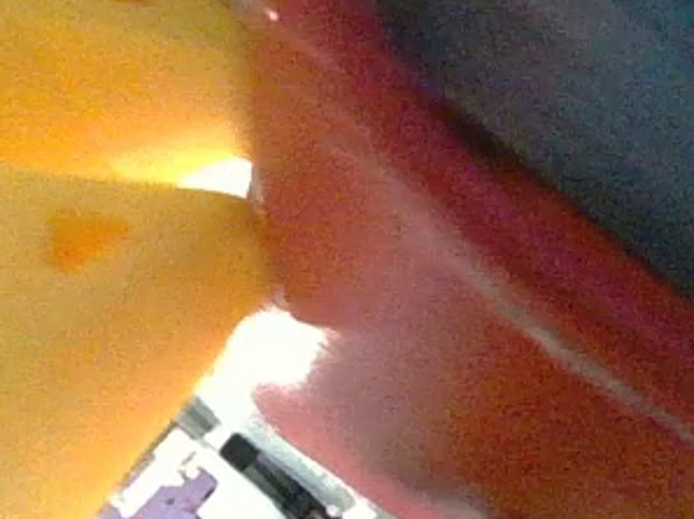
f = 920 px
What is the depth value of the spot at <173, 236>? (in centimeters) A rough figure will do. About 7 centimeters.
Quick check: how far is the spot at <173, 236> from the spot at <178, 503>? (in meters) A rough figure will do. About 4.04 meters.
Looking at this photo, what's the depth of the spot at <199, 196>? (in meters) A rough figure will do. About 0.07 meters.
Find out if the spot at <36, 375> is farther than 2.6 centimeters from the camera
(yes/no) Yes.
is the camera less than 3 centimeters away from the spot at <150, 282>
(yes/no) No.
